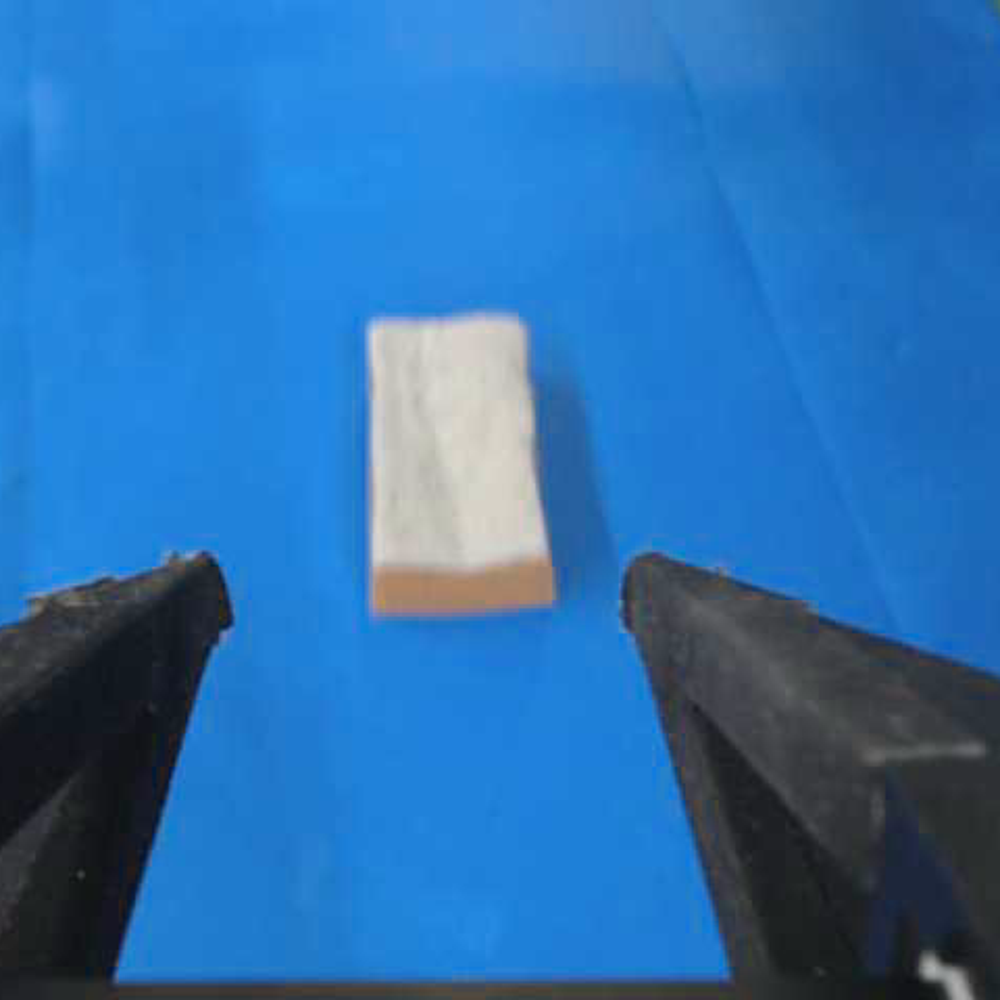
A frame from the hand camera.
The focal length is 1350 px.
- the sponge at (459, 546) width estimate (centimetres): 5
